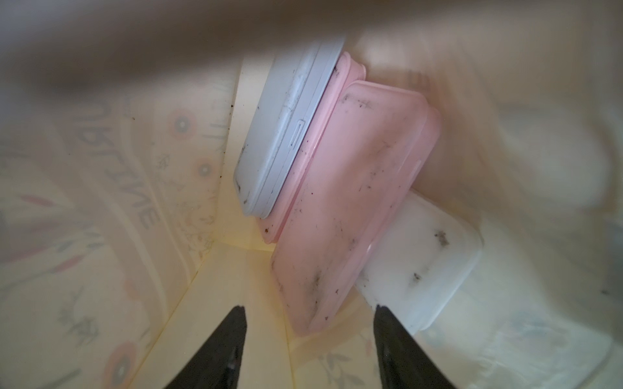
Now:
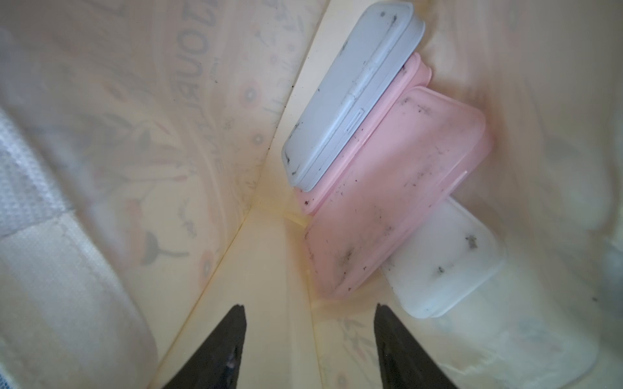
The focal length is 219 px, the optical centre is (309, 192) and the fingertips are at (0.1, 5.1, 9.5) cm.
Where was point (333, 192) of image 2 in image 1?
[292, 211]
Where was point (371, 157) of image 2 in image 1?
[322, 166]
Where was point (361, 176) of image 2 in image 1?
[316, 188]
